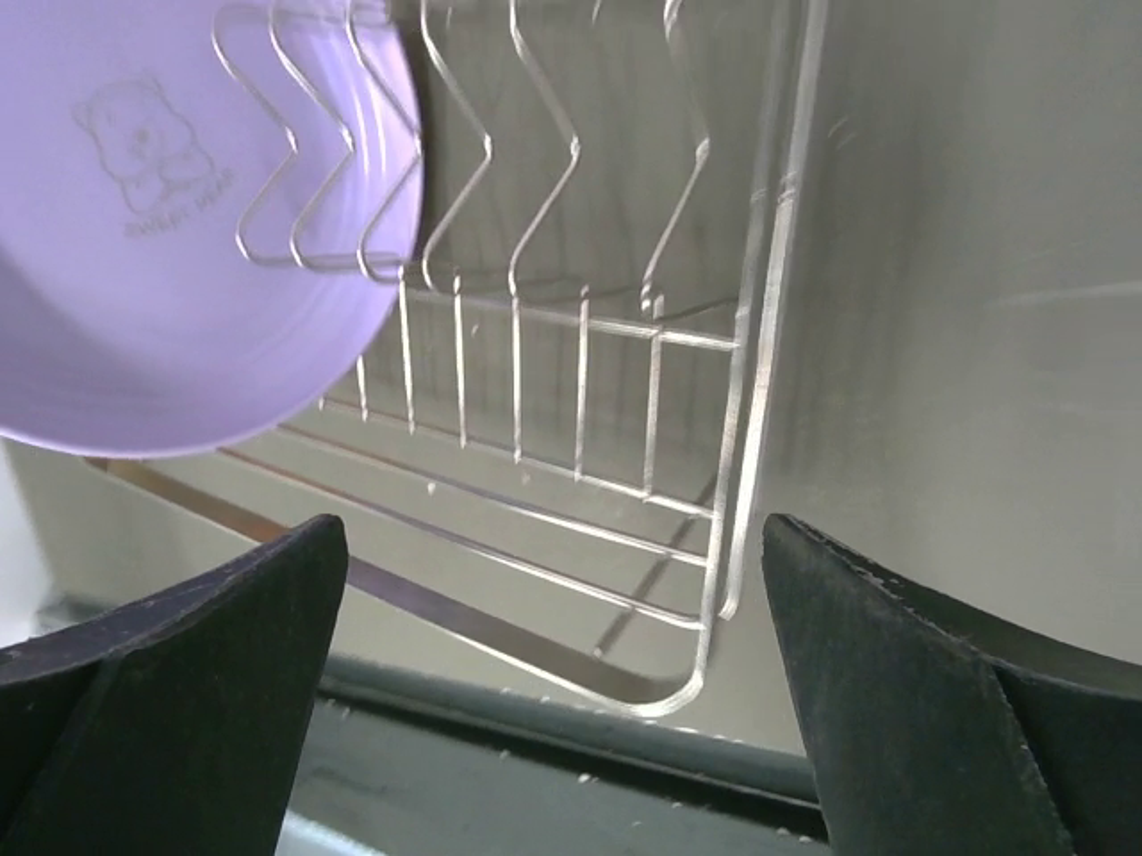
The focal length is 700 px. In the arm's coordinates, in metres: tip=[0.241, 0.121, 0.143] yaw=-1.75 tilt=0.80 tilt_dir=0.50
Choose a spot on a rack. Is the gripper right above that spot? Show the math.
Rack: at (557, 400)
Where the gripper would land: (749, 407)
Error right in the picture: about -0.086 m
Error up in the picture: about -0.009 m
Picture right, in the arm's axes = (cos(yaw), sin(yaw)) = (cos(-1.75), sin(-1.75)) = (-0.178, -0.984)
Picture up, in the arm's axes = (-sin(yaw), cos(yaw)) = (0.984, -0.178)
Move = error right * picture right + error up * picture up = -0.086 * (-0.178, -0.984) + (-0.009) * (0.984, -0.178) = (0.006, 0.086) m
New position = tip + move = (0.241, 0.121) + (0.006, 0.086) = (0.247, 0.207) m
Length of the move = sqrt(0.006^2 + 0.086^2) = 0.086 m
Lined up (within 0.02 m)? 0.086 >= 0.02, so no
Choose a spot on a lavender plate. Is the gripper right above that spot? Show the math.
Lavender plate: at (152, 346)
Where the gripper would land: (749, 407)
Error right in the picture: about -0.171 m
Error up in the picture: about 0.022 m
Picture right, in the arm's axes = (cos(yaw), sin(yaw)) = (cos(-1.75), sin(-1.75)) = (-0.178, -0.984)
Picture up, in the arm's axes = (-sin(yaw), cos(yaw)) = (0.984, -0.178)
Move = error right * picture right + error up * picture up = -0.171 * (-0.178, -0.984) + 0.022 * (0.984, -0.178) = (0.052, 0.164) m
New position = tip + move = (0.241, 0.121) + (0.052, 0.164) = (0.293, 0.285) m
Length of the move = sqrt(0.052^2 + 0.164^2) = 0.172 m
Lined up (within 0.02 m)? 0.172 >= 0.02, so no
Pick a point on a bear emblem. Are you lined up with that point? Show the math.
Bear emblem: at (148, 147)
Where the gripper would land: (749, 407)
Error right in the picture: about -0.166 m
Error up in the picture: about 0.086 m
Picture right, in the arm's axes = (cos(yaw), sin(yaw)) = (cos(-1.75), sin(-1.75)) = (-0.178, -0.984)
Picture up, in the arm's axes = (-sin(yaw), cos(yaw)) = (0.984, -0.178)
Move = error right * picture right + error up * picture up = -0.166 * (-0.178, -0.984) + 0.086 * (0.984, -0.178) = (0.114, 0.148) m
New position = tip + move = (0.241, 0.121) + (0.114, 0.148) = (0.355, 0.269) m
Length of the move = sqrt(0.114^2 + 0.148^2) = 0.187 m
Lined up (within 0.02 m)? 0.187 >= 0.02, so no
